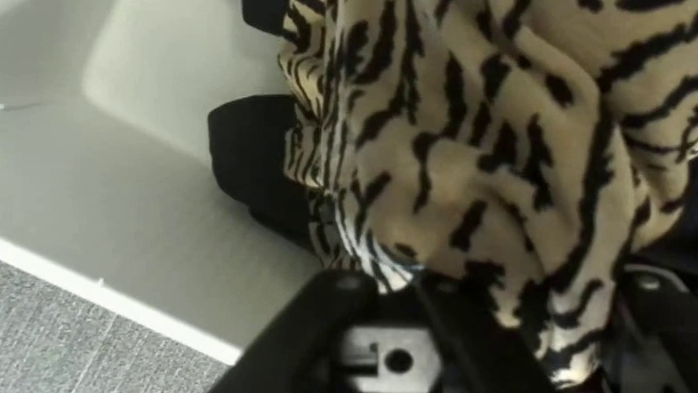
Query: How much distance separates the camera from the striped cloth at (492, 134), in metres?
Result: 0.125 m
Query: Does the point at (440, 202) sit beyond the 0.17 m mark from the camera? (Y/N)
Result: N
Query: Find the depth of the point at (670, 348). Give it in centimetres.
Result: 10.0 cm
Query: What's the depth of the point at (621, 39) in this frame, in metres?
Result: 0.110 m
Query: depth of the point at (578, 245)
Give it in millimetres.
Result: 117 mm
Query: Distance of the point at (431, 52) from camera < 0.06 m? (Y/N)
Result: N
